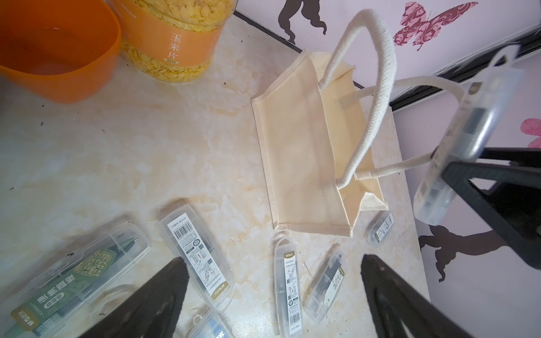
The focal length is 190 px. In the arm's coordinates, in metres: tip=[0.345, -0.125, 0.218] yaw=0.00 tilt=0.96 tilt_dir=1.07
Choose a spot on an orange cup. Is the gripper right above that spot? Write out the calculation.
Orange cup: pixel (59, 37)
Spot straight below the gripper: (191, 247)
Offset right in the picture ~ -0.177 m
Offset up in the picture ~ 0.225 m
Picture right, in the arm's axes = (cos(yaw), sin(yaw)) = (cos(0.00), sin(0.00)) = (1.000, 0.000)
Picture up, in the arm's axes = (-sin(yaw), cos(yaw)) = (0.000, 1.000)
Move = offset right * picture right + offset up * picture up = -0.177 * (1.000, 0.000) + 0.225 * (0.000, 1.000) = (-0.177, 0.225) m
Goal = tip + move = (0.345, -0.125) + (-0.177, 0.225) = (0.168, 0.100) m
Distance to move = sqrt((-0.177)**2 + 0.225**2) = 0.286 m
Lined up (within 0.02 m)? 0.286 >= 0.02, so no
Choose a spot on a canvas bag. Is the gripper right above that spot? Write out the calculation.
Canvas bag: pixel (310, 122)
Spot straight below the gripper: (191, 247)
Offset right in the picture ~ 0.117 m
Offset up in the picture ~ 0.152 m
Picture right, in the arm's axes = (cos(yaw), sin(yaw)) = (cos(0.00), sin(0.00)) = (1.000, 0.000)
Picture up, in the arm's axes = (-sin(yaw), cos(yaw)) = (0.000, 1.000)
Move = offset right * picture right + offset up * picture up = 0.117 * (1.000, 0.000) + 0.152 * (0.000, 1.000) = (0.117, 0.152) m
Goal = tip + move = (0.345, -0.125) + (0.117, 0.152) = (0.462, 0.027) m
Distance to move = sqrt(0.117**2 + 0.152**2) = 0.192 m
Lined up (within 0.02 m)? 0.192 >= 0.02, so no
